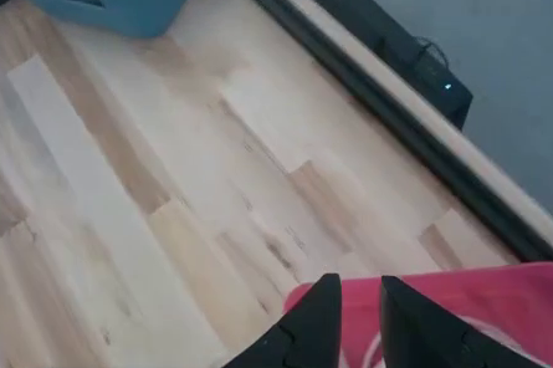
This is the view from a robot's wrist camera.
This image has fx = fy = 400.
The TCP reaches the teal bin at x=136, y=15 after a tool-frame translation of 20.3 centimeters left, 11.0 centimeters up and 36.2 centimeters forward.
